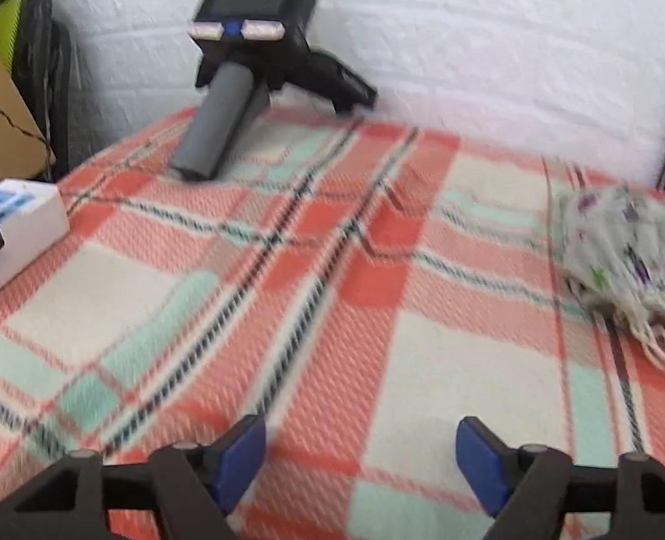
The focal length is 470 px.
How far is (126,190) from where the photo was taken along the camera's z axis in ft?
0.949

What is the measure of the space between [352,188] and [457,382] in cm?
15.0

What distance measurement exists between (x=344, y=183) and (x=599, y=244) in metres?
0.155

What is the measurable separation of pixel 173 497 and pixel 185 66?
489 mm

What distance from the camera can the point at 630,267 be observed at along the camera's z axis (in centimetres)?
18.7

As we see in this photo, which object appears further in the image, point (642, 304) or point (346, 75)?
point (346, 75)

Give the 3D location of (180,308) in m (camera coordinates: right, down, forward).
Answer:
(-0.069, 0.016, 0.204)

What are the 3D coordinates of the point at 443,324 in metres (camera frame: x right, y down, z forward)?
(0.047, 0.023, 0.196)

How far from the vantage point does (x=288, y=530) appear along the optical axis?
0.404 ft

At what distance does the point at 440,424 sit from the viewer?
0.155 m

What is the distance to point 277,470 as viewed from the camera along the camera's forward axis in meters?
0.140

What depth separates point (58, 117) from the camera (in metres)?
0.449

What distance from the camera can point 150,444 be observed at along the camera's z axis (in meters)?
0.143

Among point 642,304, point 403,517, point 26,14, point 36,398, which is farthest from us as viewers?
point 26,14

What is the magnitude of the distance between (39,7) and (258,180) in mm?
388

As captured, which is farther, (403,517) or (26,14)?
(26,14)

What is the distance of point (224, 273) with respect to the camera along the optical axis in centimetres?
22.4

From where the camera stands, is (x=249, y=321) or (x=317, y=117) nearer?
(x=249, y=321)

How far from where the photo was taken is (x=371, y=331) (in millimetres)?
190

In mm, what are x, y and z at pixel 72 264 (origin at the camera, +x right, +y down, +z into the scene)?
(-141, -6, 228)

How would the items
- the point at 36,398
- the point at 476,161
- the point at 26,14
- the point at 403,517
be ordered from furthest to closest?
1. the point at 26,14
2. the point at 476,161
3. the point at 36,398
4. the point at 403,517

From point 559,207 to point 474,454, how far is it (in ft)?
0.771

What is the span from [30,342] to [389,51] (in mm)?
372
